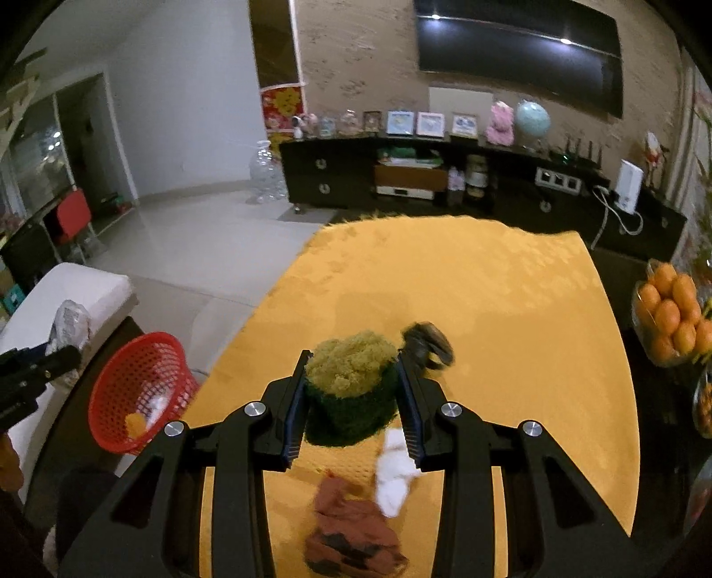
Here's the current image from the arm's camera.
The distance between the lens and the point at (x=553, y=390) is 23.8 cm.
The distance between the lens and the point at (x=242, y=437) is 6.1 cm.
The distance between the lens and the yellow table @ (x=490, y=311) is 34.3 cm.
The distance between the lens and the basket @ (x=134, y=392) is 33.5 cm.
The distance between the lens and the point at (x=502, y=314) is 33.5 cm.
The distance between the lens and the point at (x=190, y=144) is 192.8 cm.
